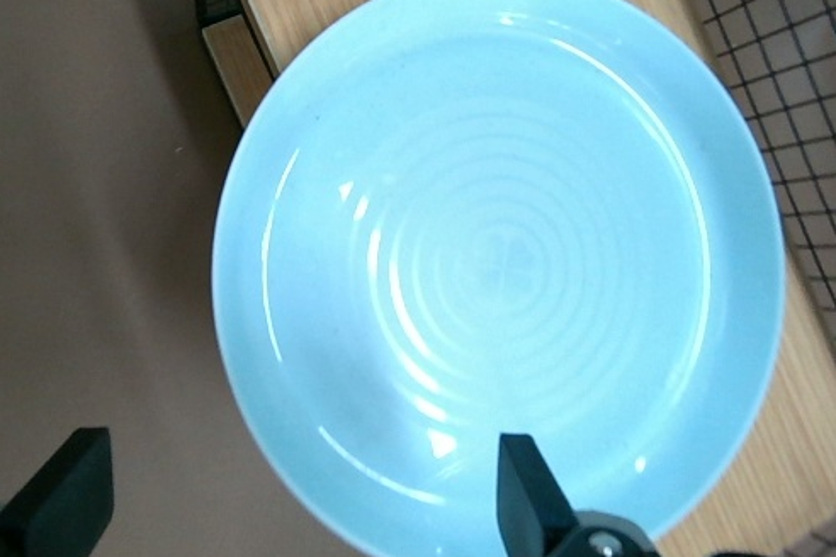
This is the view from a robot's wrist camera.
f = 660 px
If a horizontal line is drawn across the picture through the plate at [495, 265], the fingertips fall below it.
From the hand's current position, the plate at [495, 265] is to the right.
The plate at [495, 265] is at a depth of 21 centimetres.
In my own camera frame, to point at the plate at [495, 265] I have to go up.
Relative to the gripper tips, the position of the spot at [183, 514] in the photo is lower.
